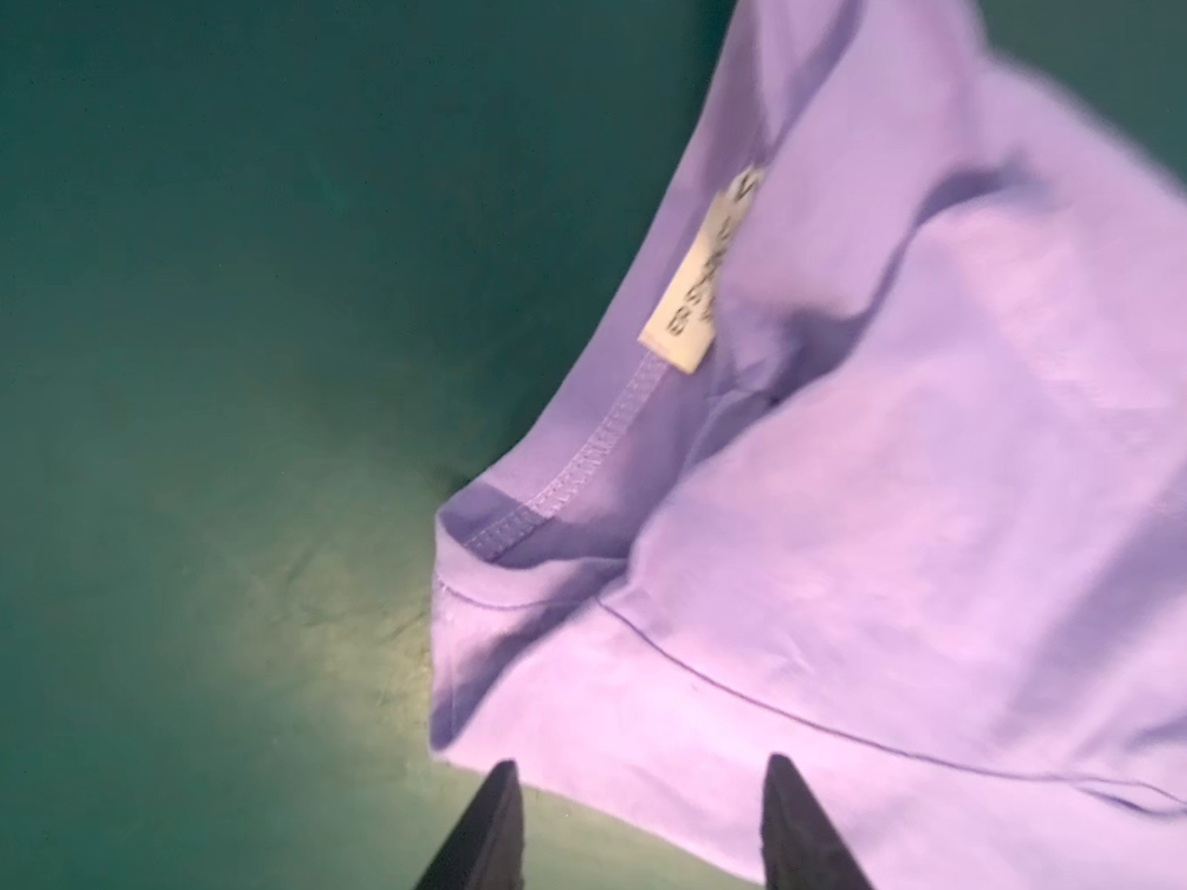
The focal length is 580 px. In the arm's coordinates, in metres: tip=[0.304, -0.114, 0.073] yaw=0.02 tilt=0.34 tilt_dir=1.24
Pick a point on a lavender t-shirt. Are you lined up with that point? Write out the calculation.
Lavender t-shirt: at (992, 505)
Going straight down, the gripper lands at: (610, 601)
Offset right in the picture ~ 0.105 m
Offset up in the picture ~ 0.023 m
Picture right, in the arm's axes = (cos(yaw), sin(yaw)) = (cos(0.02), sin(0.02)) = (1.000, 0.020)
Picture up, in the arm's axes = (-sin(yaw), cos(yaw)) = (-0.020, 1.000)
Move = offset right * picture right + offset up * picture up = 0.105 * (1.000, 0.020) + 0.023 * (-0.020, 1.000) = (0.105, 0.025) m
New position = tip + move = (0.304, -0.114) + (0.105, 0.025) = (0.409, -0.089) m
Length of the move = sqrt(0.105**2 + 0.025**2) = 0.108 m
Lined up (within 0.02 m)? 0.108 >= 0.02, so no
